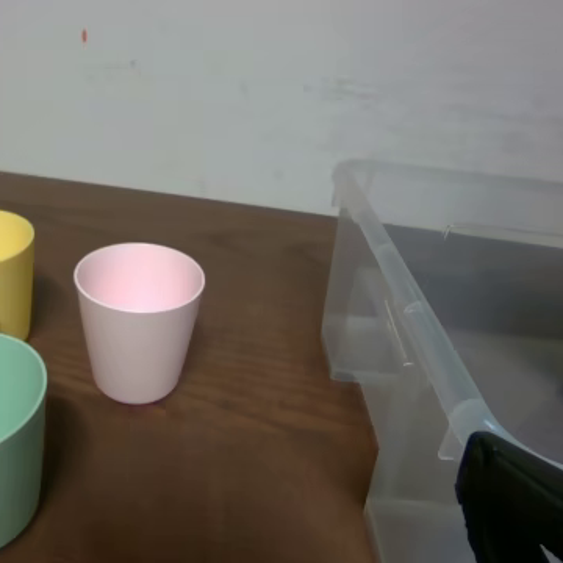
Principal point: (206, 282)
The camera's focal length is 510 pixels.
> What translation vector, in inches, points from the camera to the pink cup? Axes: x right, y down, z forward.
(-1.8, -0.1, 13.5)
